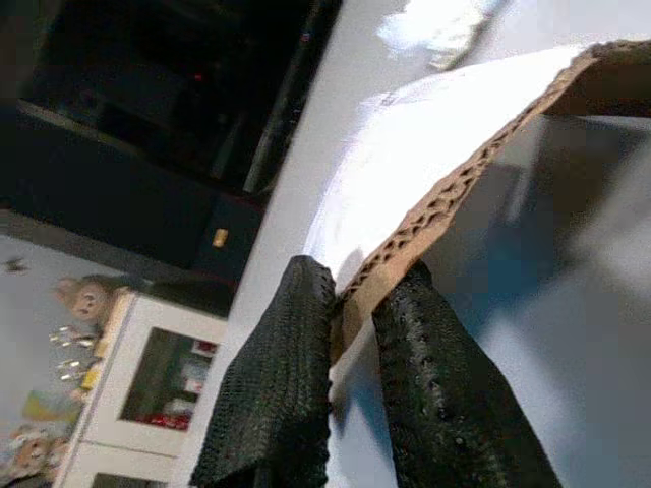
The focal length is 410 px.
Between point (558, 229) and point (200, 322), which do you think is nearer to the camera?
point (558, 229)

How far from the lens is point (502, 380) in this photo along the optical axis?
65mm

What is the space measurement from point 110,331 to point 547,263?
1.14 m

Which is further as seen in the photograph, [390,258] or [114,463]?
[114,463]

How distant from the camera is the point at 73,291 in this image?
1.17m

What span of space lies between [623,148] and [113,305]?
1303mm

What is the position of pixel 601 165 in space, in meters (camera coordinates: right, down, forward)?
(0.082, -0.022, 0.123)

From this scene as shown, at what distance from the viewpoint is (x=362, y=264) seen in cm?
8.5

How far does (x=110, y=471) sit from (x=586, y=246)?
121.1cm

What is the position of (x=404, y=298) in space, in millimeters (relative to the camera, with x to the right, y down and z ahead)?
(14, 10, 74)

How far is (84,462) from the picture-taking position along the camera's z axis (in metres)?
0.99

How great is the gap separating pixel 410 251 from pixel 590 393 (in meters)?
0.07

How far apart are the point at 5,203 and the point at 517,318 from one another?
1.16m

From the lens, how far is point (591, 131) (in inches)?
5.12

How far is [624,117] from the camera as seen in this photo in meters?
0.12

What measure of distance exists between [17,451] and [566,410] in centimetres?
145.0

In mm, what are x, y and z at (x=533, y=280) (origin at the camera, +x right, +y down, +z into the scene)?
(65, 12, 131)

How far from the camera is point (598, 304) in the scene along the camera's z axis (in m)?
0.11

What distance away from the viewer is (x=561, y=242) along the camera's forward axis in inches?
4.97

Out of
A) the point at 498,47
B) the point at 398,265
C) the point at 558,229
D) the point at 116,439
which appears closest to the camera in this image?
the point at 398,265

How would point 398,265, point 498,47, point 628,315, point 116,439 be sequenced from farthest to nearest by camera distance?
point 116,439 → point 498,47 → point 628,315 → point 398,265

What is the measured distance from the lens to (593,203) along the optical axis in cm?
12.1
